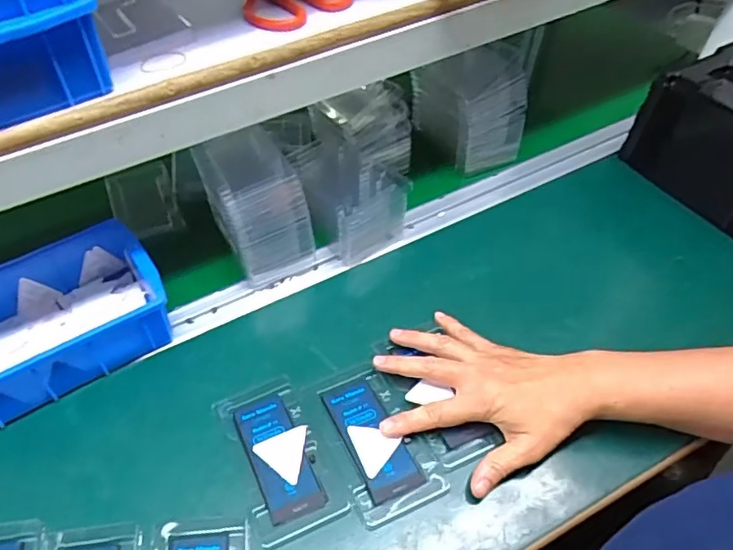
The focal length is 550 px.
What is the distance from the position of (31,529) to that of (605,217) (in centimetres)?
62.8

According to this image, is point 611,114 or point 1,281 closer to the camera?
point 1,281

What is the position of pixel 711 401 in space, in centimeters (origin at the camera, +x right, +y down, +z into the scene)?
(24.6, 9.3, 42.7)

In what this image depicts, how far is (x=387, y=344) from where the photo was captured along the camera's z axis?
0.51 m

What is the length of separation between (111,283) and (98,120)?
21.5 cm

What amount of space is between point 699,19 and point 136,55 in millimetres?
789

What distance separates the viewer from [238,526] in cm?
39.5

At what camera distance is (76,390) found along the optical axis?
1.526ft

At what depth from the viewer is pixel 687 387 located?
0.43 meters

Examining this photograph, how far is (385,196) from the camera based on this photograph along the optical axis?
559mm

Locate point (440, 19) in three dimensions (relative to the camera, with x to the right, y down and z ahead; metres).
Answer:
(0.059, -0.213, 0.480)

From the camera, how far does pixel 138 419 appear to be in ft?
1.49

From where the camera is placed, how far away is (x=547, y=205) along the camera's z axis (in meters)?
0.65

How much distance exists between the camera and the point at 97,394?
46.7 cm

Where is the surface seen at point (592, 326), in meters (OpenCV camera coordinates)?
(0.210, 0.050, 0.546)

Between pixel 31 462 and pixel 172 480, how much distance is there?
0.417 ft

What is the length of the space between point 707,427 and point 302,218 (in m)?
0.37

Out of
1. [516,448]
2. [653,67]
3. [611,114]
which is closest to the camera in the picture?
[516,448]

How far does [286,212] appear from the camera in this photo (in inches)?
20.21

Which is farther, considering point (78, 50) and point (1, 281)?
point (1, 281)

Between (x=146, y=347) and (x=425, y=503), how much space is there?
0.914 ft

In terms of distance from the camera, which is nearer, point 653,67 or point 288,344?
point 288,344

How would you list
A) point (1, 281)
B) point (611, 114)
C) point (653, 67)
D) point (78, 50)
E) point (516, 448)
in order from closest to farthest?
point (78, 50) < point (516, 448) < point (1, 281) < point (611, 114) < point (653, 67)
